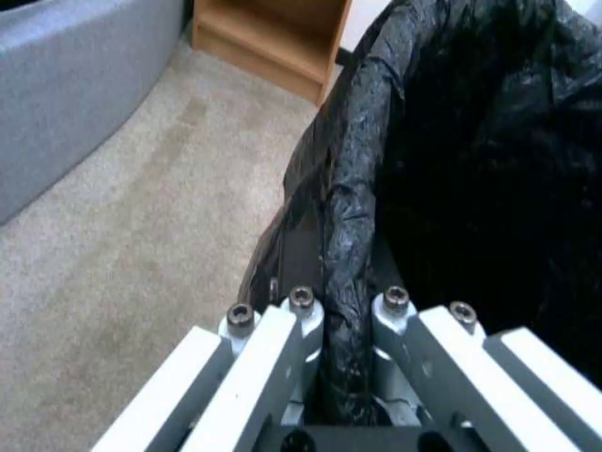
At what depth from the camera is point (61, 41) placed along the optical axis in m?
0.419

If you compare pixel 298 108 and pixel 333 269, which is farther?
pixel 298 108

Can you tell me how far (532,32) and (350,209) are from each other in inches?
5.13

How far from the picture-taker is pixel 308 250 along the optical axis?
105 mm

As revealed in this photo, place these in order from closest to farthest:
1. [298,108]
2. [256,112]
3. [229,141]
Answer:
[229,141]
[256,112]
[298,108]

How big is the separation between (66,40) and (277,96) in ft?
1.703

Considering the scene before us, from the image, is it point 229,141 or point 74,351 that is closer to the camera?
point 74,351

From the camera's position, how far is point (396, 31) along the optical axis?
12.1 cm

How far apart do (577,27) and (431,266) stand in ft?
0.450

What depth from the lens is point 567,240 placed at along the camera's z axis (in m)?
0.198

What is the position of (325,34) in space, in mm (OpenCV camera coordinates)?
(86, -498, 1061)

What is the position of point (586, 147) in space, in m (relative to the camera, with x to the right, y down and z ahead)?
(0.160, -0.033, 0.171)

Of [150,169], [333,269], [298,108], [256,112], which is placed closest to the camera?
[333,269]

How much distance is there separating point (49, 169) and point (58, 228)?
7.3cm

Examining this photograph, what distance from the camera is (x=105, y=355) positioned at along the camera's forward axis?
0.374 meters

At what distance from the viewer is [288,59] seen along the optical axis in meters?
0.869

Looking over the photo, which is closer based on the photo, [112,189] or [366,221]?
[366,221]

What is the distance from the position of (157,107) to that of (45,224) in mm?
304

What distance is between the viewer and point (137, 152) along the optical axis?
1.879 ft

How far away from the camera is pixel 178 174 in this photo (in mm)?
578

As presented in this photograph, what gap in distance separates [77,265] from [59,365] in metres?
0.109

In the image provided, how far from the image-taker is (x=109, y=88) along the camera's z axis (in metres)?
0.534

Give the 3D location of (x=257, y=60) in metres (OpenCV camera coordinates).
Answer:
(-0.123, -0.353, 0.870)
